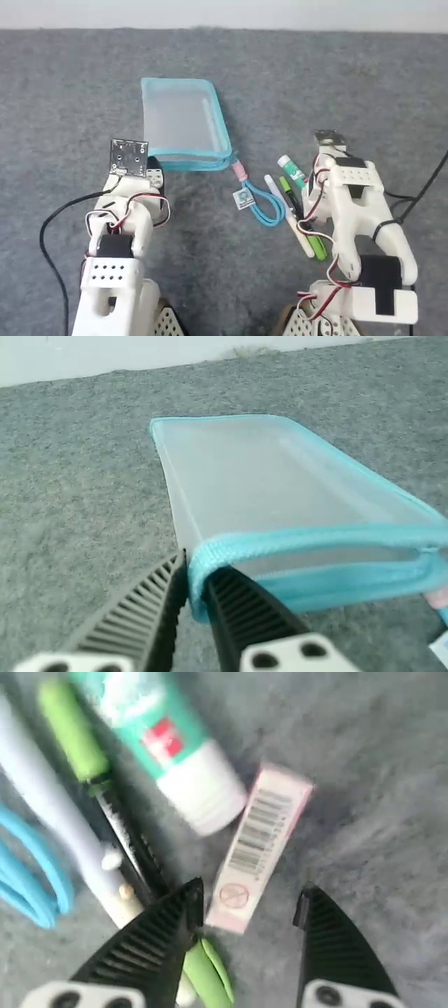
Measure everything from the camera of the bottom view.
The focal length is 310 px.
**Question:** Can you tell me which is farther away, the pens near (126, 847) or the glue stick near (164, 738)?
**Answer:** Probably the pens.

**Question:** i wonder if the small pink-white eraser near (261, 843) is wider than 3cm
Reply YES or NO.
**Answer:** NO

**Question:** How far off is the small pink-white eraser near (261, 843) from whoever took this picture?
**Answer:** Roughly 10.0cm.

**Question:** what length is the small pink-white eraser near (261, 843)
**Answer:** 6.1cm or so.

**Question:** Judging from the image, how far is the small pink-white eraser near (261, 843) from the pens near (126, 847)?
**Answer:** Straight line: 4.7cm.

